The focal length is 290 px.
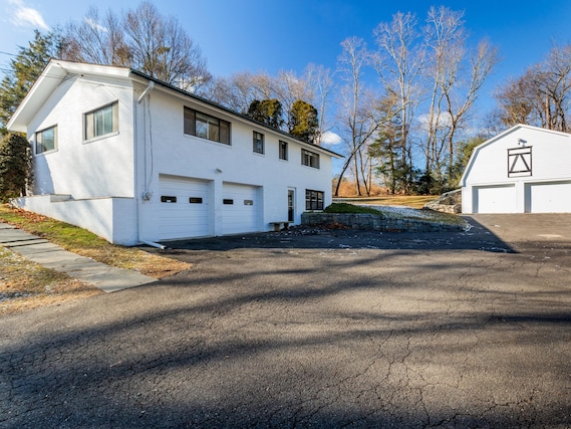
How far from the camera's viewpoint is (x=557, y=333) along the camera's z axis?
304 centimetres

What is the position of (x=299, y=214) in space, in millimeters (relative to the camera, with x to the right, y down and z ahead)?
(843, -1, 16840)

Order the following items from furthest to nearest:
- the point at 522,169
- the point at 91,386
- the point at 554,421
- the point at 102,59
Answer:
the point at 102,59 > the point at 522,169 > the point at 91,386 > the point at 554,421

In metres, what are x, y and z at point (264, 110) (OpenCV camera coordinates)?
(-2.00, -10.16, 28.51)

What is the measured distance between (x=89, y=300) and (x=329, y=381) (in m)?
3.77

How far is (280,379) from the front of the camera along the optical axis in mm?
2352

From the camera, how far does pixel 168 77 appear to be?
24853mm

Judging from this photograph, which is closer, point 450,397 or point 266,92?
point 450,397

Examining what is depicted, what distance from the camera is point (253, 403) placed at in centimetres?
207

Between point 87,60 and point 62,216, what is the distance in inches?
757

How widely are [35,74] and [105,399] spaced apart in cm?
2939

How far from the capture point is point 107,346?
299 cm

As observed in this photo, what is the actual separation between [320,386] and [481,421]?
107cm

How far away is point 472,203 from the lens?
70.9 ft

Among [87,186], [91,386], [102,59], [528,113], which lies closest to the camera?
[91,386]

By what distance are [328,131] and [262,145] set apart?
22457 mm

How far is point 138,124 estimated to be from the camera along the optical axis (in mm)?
9264

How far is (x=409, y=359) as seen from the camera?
260 centimetres

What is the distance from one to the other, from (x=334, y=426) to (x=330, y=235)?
10.5 metres

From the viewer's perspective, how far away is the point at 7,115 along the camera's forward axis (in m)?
22.0

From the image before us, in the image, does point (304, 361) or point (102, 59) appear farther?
point (102, 59)

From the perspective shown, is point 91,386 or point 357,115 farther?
point 357,115

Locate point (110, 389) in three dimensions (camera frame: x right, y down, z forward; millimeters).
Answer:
(-1337, 1342, 2292)
